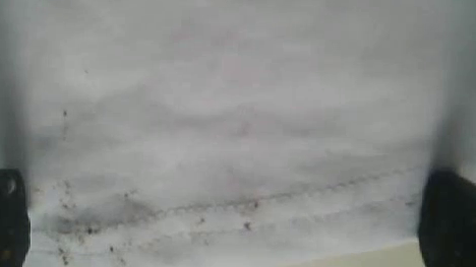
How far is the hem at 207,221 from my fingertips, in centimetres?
1.0
